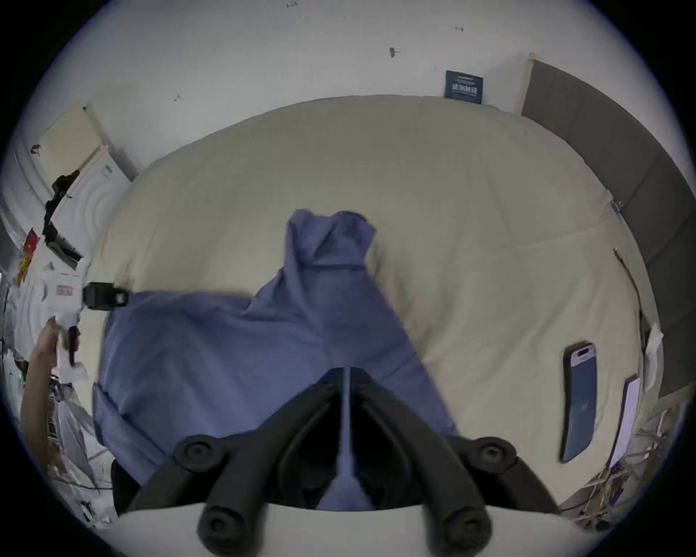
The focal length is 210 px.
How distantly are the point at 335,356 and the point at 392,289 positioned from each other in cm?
8.5

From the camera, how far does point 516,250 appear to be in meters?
0.202

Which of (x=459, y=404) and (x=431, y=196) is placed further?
(x=431, y=196)

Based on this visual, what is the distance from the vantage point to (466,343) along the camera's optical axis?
0.558 ft

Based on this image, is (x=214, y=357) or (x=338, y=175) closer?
(x=214, y=357)

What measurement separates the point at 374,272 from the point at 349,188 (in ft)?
0.466

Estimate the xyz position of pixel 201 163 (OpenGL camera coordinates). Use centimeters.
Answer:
(-43.3, 34.0, -44.3)

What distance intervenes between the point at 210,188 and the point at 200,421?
0.422 metres

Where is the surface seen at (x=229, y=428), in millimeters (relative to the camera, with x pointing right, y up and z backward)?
(-124, -155, -154)

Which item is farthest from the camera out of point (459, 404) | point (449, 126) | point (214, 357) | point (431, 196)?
point (449, 126)

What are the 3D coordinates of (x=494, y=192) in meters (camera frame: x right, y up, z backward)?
(0.224, 0.133, -0.247)

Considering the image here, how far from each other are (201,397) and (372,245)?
266 millimetres

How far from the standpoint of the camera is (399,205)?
0.253 meters

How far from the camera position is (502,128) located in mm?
365

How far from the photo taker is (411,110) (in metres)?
0.438

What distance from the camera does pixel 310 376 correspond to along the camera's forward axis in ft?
0.574

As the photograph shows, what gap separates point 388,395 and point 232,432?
7.46 inches

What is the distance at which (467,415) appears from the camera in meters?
0.141

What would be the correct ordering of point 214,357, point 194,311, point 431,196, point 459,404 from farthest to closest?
point 431,196 → point 194,311 → point 214,357 → point 459,404

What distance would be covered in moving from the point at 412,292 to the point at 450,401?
0.369ft

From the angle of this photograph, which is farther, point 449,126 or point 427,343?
point 449,126

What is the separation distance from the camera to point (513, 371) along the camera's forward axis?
149mm

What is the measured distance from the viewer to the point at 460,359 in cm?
16.5
